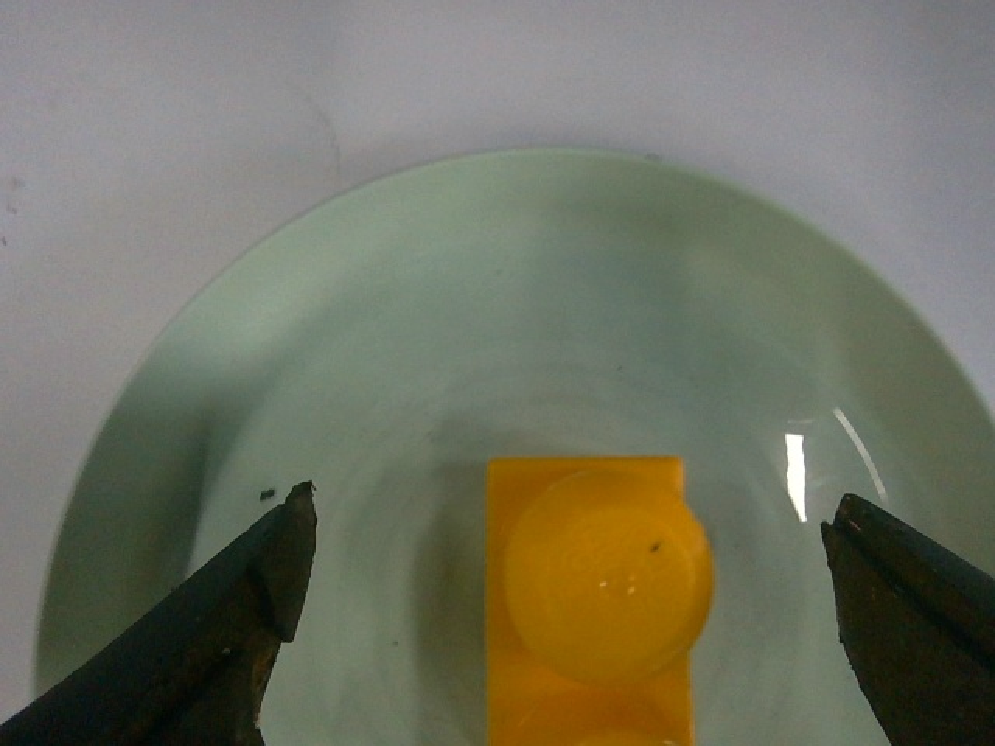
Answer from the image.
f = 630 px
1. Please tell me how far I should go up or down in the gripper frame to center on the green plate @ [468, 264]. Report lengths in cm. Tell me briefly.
Shift 2.5 centimetres up.
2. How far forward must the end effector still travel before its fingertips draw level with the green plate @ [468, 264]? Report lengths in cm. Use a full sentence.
Ignoring sideways offset, the green plate @ [468, 264] is ahead of the fingertips along the gripper's pointing direction by 5.4 centimetres.
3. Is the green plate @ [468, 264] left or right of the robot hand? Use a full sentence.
To reach the green plate @ [468, 264], the hand has to go left.
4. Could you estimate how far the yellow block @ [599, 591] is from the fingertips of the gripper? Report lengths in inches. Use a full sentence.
The distance separating the yellow block @ [599, 591] from the fingertips is 0.9 inches.
